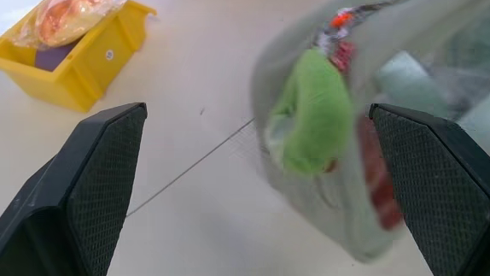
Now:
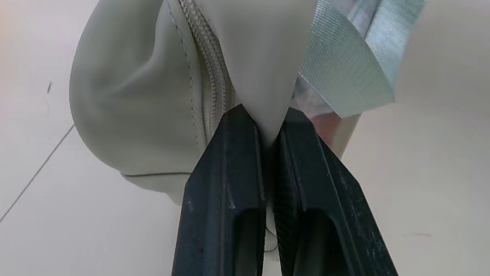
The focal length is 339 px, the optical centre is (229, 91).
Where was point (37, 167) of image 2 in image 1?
[186, 167]
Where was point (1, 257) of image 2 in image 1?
[149, 223]
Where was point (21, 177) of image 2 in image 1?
[172, 170]
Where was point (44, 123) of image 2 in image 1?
[196, 136]
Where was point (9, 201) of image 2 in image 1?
[161, 184]
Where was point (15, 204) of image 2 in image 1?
[165, 188]
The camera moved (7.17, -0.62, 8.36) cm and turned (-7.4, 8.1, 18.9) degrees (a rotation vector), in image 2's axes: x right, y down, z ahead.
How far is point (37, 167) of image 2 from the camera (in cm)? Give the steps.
Same point in image 1: (186, 167)
Lens distortion: small
With the camera's turn undone = (186, 167) rotated by (7.4, -8.1, -18.9) degrees = (159, 142)
Shift in x = 159 − 37 = 122 px
Pixels from centre = 159 − 229 = -70 px
Depth = (focal length × move right − pixels from centre × move ahead) / shift = (339 × 7.17 − (-70) × 8.36) / 122 = (2430.63 − (-585.2)) / 122 = 3015.83 / 122 = 24.7 cm
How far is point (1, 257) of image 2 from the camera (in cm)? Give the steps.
Same point in image 1: (149, 223)
Lens distortion: small
With the camera's turn undone = (149, 223) rotated by (7.4, -8.1, -18.9) degrees = (143, 205)
Shift in x = 143 − 1 = 142 px
Pixels from centre = 143 − 229 = -86 px
Depth = (focal length × move right − pixels from centre × move ahead) / shift = (339 × 7.17 − (-86) × 8.36) / 142 = (2430.63 − (-718.96)) / 142 = 3149.59 / 142 = 22.2 cm
